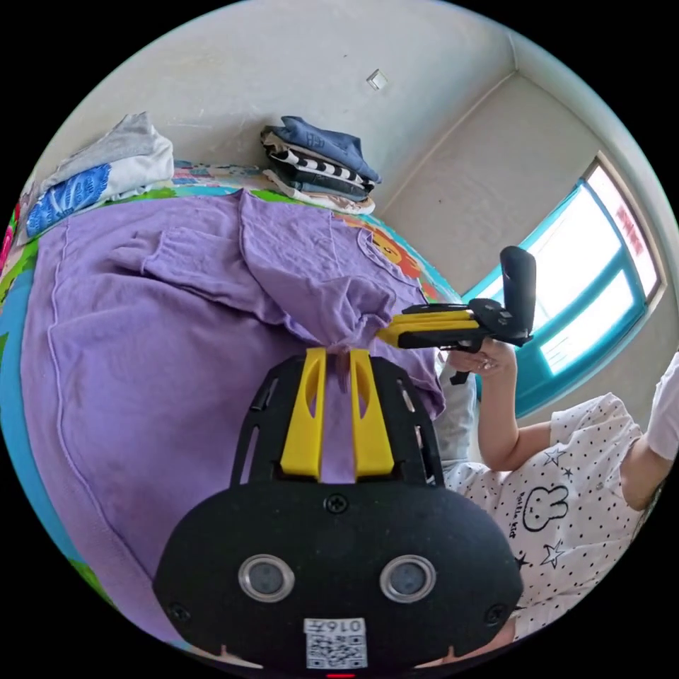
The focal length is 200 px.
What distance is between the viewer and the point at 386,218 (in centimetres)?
188.8

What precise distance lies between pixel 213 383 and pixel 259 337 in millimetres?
76

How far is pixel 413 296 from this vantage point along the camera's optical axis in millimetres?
498

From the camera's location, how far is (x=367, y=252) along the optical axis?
0.55 m

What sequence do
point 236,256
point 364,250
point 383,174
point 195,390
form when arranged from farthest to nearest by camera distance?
1. point 383,174
2. point 364,250
3. point 236,256
4. point 195,390

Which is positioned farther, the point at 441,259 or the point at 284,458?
the point at 441,259

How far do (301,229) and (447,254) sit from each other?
5.916ft

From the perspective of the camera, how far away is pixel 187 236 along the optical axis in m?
0.23

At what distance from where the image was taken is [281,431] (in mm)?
71

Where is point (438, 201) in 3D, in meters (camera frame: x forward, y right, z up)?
(1.522, 0.925, 1.393)

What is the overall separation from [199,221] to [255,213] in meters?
0.14

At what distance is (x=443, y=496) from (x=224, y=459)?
0.17 m

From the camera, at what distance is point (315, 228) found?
0.48 m

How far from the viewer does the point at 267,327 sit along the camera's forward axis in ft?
0.76

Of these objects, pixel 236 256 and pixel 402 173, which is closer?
pixel 236 256

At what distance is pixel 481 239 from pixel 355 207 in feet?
4.75

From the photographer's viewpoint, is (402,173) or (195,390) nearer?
(195,390)

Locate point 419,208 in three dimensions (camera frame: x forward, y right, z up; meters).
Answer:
(1.651, 0.770, 1.375)

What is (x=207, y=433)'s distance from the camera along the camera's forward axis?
137 millimetres

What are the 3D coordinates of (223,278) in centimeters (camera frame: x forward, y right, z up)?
(23.3, -16.2, 9.0)

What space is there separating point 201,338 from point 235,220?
312 mm

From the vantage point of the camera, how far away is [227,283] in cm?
22.1

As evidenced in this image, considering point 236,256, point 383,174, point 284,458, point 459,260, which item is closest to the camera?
point 284,458
